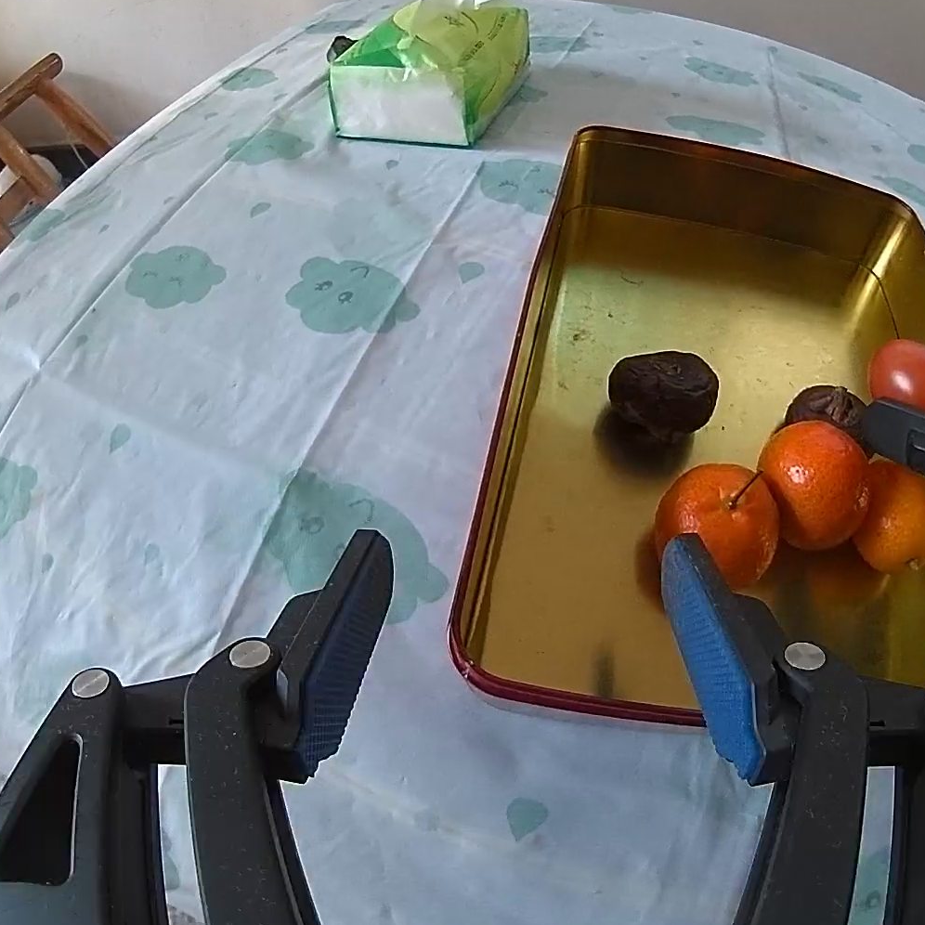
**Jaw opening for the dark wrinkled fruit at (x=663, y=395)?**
3.7 cm

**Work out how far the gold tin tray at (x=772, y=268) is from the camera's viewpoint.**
26.0 cm

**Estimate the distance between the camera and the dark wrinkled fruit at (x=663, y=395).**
18.2 cm

